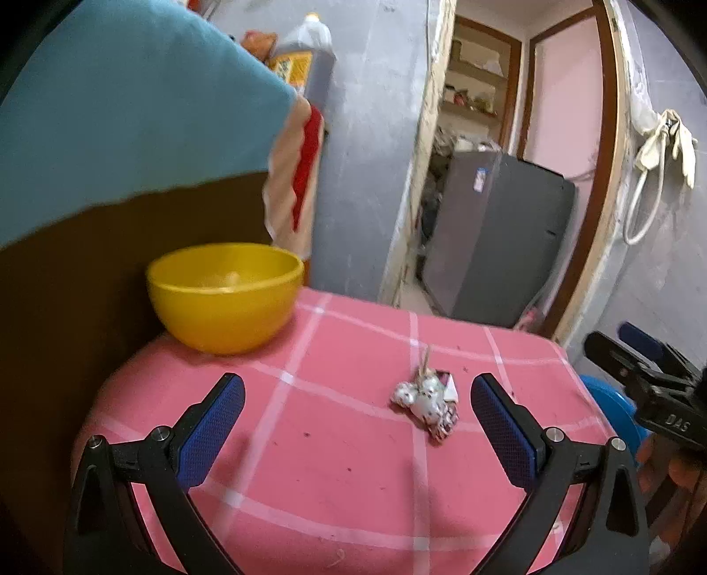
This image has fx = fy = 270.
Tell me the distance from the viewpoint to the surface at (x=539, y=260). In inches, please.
Depth: 40.5 inches.

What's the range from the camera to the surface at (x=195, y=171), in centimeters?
Roughly 16.7 centimeters from the viewpoint.

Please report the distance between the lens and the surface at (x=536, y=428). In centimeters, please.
Somewhere near 6.5 centimeters.

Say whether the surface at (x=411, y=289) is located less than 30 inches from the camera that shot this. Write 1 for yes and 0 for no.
0

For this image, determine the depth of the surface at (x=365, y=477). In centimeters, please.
Depth: 13.8 centimeters.

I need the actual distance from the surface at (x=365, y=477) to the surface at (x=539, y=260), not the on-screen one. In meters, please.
It comes to 1.255 meters.

